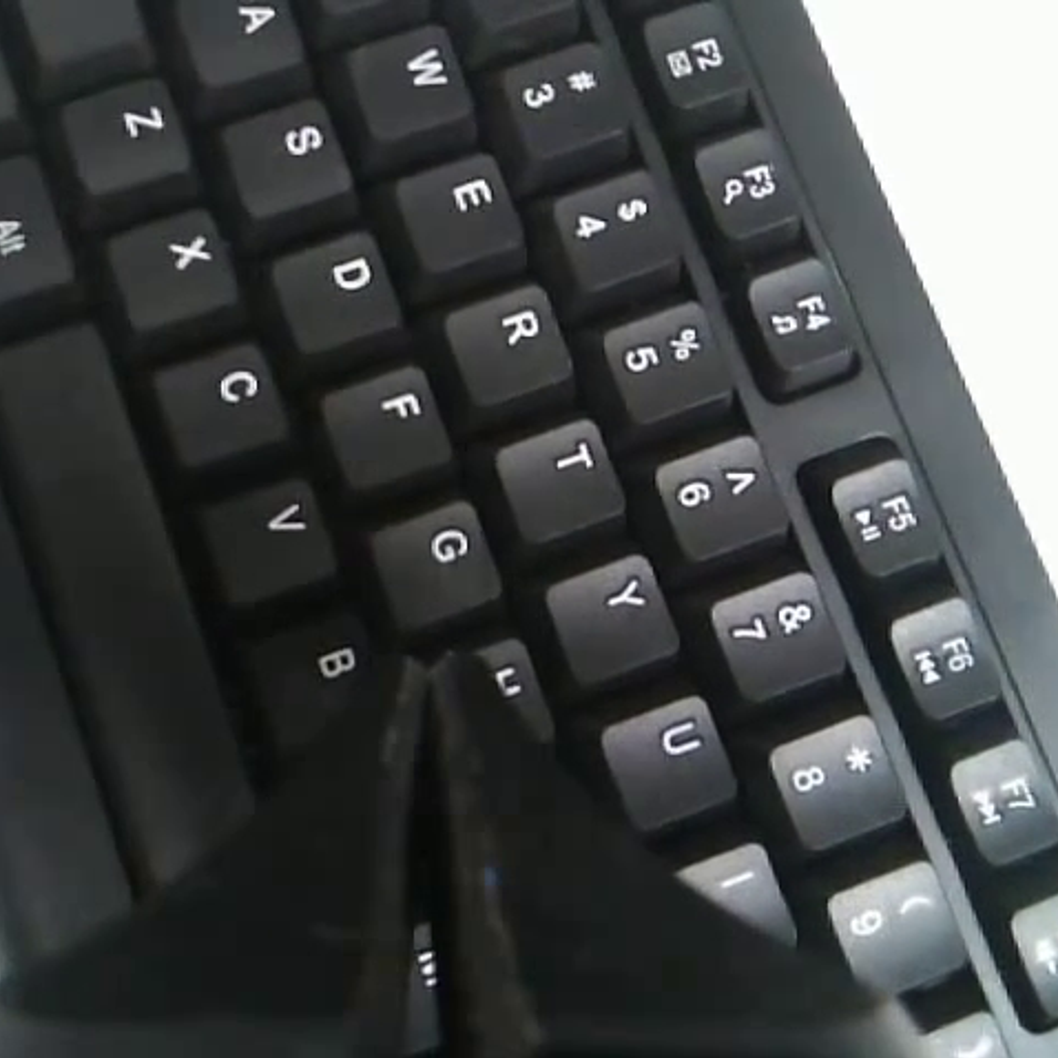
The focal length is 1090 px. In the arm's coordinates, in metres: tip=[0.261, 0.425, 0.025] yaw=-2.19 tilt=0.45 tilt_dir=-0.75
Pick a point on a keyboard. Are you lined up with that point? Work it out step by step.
Keyboard: at (350, 275)
Going straight down, the gripper lands at: (414, 767)
Offset right in the picture ≈ -0.009 m
Offset up in the picture ≈ 0.062 m
Picture right, in the arm's axes = (cos(yaw), sin(yaw)) = (cos(-2.19), sin(-2.19)) = (-0.580, -0.814)
Picture up, in the arm's axes = (-sin(yaw), cos(yaw)) = (0.814, -0.580)
Move = offset right * picture right + offset up * picture up = -0.009 * (-0.580, -0.814) + 0.062 * (0.814, -0.580) = (0.056, -0.029) m
Goal = tip + move = (0.261, 0.425) + (0.056, -0.029) = (0.317, 0.396) m
Length of the move = sqrt(0.056^2 + (-0.029)^2) = 0.063 m
Lined up (within 0.02 m)? 0.063 >= 0.02, so no
